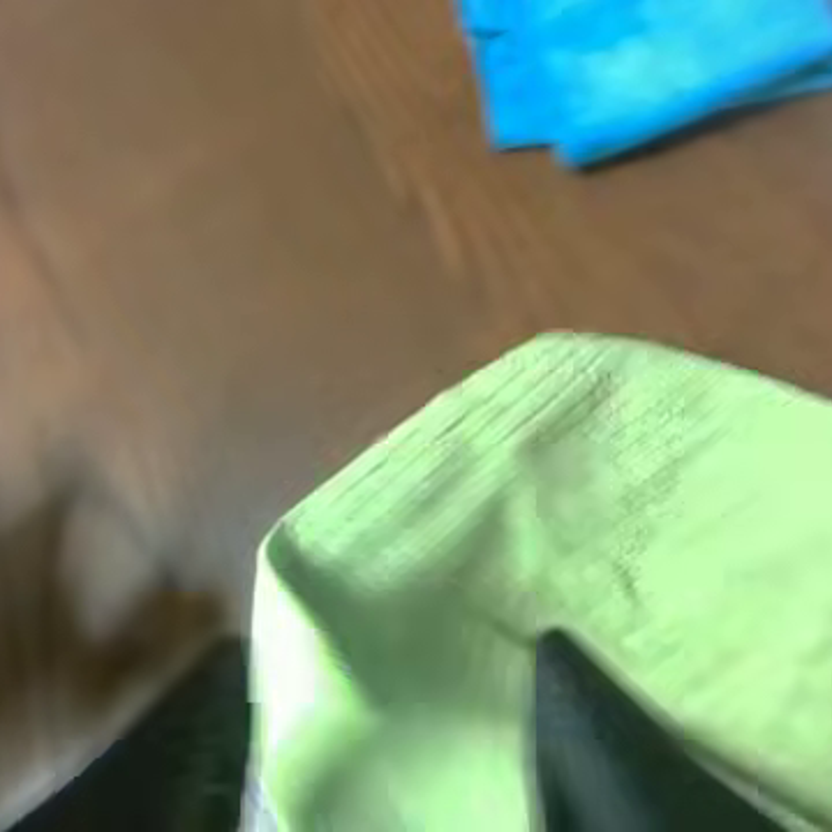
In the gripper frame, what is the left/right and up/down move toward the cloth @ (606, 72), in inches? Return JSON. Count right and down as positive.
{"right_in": 4.0, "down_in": -2.8}
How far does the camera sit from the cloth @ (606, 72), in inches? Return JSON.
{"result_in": 13.6}
